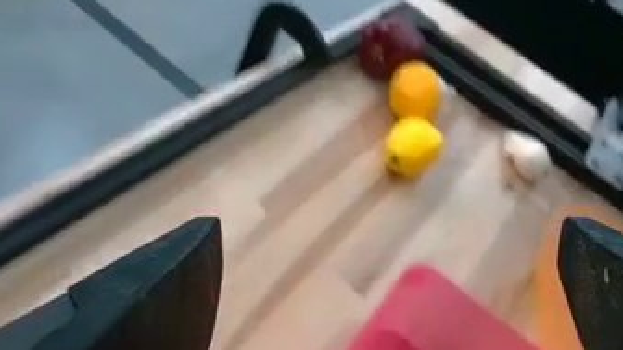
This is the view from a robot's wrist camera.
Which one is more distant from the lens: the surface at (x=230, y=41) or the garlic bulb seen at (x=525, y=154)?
surface at (x=230, y=41)
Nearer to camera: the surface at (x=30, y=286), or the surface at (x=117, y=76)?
surface at (x=30, y=286)
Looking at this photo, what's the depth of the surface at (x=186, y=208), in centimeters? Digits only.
47
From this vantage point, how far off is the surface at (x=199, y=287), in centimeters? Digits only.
10
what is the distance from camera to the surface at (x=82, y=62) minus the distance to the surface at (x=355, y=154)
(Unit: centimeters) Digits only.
125
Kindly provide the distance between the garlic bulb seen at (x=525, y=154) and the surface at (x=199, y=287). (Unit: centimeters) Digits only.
60
